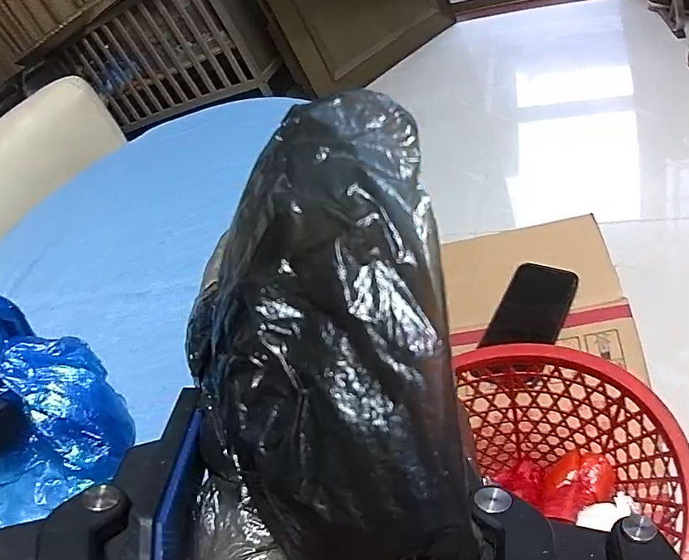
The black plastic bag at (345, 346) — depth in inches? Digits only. 3.0
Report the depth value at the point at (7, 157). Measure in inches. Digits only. 34.7
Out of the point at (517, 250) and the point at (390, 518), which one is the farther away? point at (517, 250)
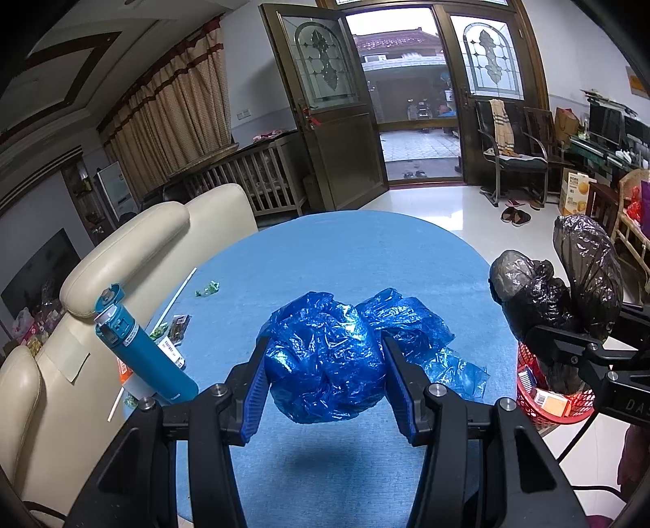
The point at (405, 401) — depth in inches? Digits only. 2.8
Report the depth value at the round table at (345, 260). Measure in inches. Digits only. 22.8
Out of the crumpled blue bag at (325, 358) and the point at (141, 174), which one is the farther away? point at (141, 174)
